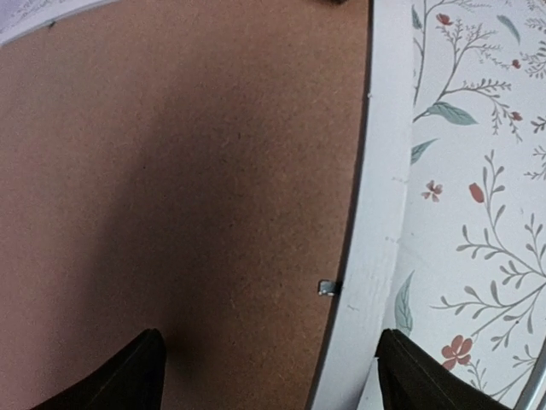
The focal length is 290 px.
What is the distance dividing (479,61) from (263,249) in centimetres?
16.9

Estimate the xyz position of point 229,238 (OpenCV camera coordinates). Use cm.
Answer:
(-1.5, 1.4, 10.8)

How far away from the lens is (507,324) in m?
0.10

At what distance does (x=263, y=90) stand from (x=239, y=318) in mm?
91

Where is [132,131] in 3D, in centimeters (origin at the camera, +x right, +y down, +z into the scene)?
(-6.5, -3.3, 12.5)

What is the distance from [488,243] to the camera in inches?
4.51

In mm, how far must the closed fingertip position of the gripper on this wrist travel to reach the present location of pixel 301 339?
11

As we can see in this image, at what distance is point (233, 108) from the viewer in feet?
0.39

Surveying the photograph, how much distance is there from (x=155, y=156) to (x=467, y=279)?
155mm

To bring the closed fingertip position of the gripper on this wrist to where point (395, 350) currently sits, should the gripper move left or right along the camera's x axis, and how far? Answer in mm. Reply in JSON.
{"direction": "right", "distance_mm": 40}

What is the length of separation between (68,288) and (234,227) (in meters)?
0.09

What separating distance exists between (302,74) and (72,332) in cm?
16.4

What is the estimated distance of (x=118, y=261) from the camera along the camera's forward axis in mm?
114

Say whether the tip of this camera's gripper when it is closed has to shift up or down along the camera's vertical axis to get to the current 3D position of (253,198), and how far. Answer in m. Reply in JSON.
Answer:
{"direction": "up", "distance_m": 0.053}

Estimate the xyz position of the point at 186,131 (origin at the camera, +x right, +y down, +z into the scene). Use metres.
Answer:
(-0.036, -0.030, 0.119)

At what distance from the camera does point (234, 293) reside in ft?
0.34

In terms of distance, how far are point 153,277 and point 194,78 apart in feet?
0.30

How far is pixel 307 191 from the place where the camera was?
0.348 ft

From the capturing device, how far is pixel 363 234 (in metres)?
0.10

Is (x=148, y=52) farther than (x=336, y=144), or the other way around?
(x=148, y=52)

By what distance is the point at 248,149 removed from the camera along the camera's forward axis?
0.11m

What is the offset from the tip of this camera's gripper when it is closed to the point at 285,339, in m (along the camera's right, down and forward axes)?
(0.005, -0.002, 0.003)

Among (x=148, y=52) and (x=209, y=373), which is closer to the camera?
(x=209, y=373)

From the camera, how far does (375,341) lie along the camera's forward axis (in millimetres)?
88

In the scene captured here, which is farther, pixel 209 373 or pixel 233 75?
pixel 233 75
